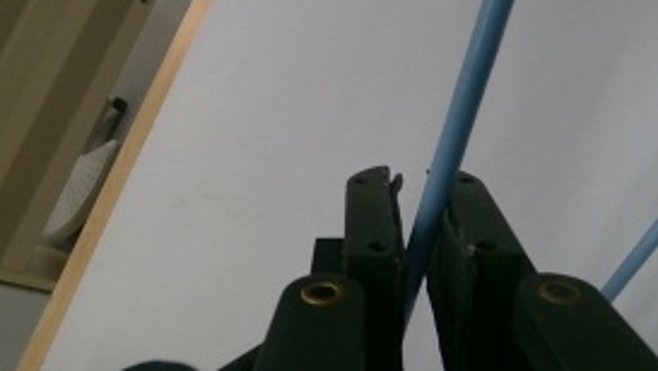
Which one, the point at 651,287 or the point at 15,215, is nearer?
the point at 651,287

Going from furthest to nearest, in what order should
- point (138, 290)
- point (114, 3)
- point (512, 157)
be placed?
point (114, 3), point (138, 290), point (512, 157)

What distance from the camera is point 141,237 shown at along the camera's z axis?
38.4 cm

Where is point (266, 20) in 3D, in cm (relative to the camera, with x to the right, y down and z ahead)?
(-4.5, -12.0, 38.0)

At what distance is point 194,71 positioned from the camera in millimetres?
430

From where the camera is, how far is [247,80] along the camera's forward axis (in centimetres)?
36.5

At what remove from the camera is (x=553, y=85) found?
0.20m

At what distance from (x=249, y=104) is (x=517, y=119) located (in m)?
0.19

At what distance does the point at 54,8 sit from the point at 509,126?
4.473 ft

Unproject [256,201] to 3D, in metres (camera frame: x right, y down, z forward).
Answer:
(-0.041, 0.009, 0.307)

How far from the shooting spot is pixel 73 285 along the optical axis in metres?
0.48

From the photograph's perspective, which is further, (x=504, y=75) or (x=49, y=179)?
(x=49, y=179)

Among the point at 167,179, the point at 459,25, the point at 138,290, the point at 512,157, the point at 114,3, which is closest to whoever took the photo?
the point at 512,157

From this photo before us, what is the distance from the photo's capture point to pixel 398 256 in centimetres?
7.9

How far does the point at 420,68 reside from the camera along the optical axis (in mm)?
257

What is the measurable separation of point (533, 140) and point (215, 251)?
0.640ft

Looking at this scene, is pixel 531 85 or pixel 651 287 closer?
pixel 651 287

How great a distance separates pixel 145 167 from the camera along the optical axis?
16.57 inches

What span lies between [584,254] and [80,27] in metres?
1.42

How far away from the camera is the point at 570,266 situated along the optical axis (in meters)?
0.17

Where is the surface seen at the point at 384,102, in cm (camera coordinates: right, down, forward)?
(2.9, -4.2, 26.6)

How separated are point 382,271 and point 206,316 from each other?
24.1 centimetres

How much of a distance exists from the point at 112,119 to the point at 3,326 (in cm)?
103.1
